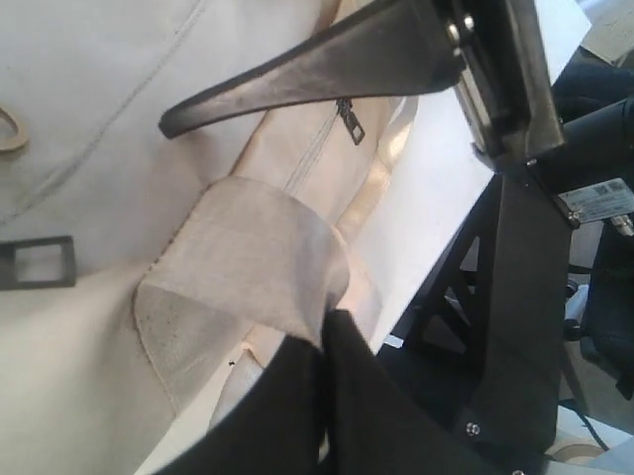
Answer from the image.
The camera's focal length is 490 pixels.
| measured depth of the spot at pixel [580, 215] | 46.3 centimetres. |
| measured depth of the spot at pixel [573, 452] | 50.3 centimetres. |
| measured depth of the spot at pixel [414, 142] | 40.9 centimetres. |
| measured depth of the spot at pixel [300, 420] | 7.2 centimetres. |
| measured depth of the spot at pixel [487, 267] | 47.6 centimetres. |
| measured depth of the spot at pixel [608, 35] | 203.9 centimetres. |
| lens-to-spot at pixel [615, 236] distance | 48.7 centimetres. |
| the spot at pixel [615, 236] to the spot at pixel [300, 420] dist | 51.1 centimetres. |
